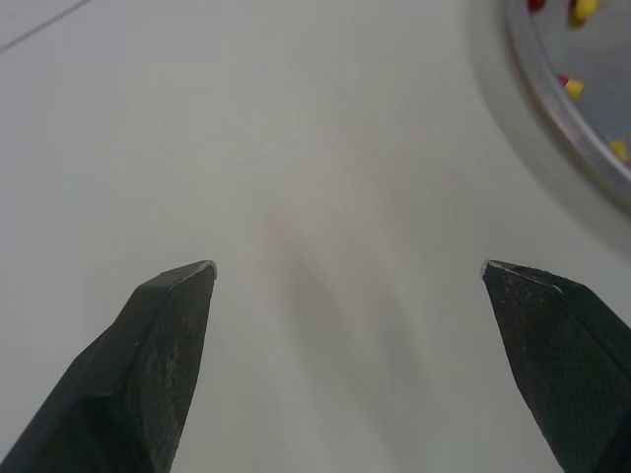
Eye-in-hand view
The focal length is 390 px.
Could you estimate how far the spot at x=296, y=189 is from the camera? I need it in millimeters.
168 mm
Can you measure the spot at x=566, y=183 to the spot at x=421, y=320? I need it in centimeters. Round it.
8 cm
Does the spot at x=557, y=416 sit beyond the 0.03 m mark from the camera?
Yes
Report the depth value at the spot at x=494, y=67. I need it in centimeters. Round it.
17 cm
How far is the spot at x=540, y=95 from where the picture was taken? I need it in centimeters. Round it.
14 cm
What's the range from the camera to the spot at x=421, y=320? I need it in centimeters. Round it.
15 cm
